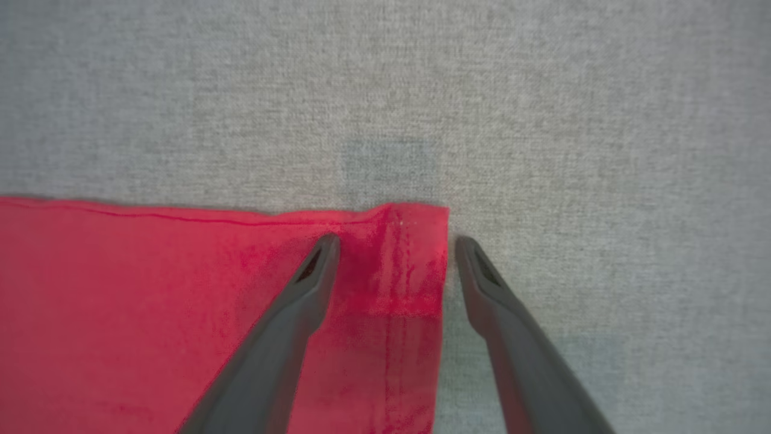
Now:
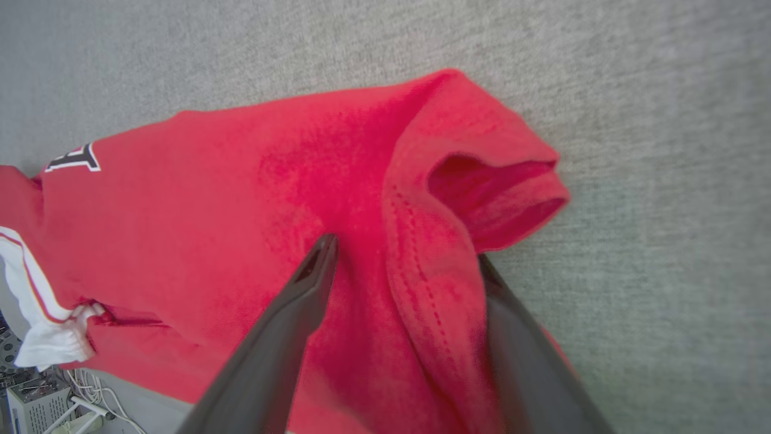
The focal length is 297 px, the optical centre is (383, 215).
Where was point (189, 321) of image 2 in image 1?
out of view
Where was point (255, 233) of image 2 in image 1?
out of view
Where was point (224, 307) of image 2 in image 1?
out of view
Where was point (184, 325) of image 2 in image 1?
out of view
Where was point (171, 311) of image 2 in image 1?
out of view
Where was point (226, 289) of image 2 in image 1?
out of view
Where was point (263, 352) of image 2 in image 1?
on the gripper
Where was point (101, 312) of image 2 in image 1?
out of view
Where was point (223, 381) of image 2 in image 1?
on the gripper
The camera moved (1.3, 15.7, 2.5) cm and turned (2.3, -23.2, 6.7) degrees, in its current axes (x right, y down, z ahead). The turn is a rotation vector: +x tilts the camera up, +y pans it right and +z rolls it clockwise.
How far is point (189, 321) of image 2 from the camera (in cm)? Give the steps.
Same point in image 1: out of view, so can't triangulate
Depth ~ 15.0 cm
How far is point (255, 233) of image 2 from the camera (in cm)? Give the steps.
Same point in image 1: out of view, so can't triangulate
Depth ~ 12.6 cm
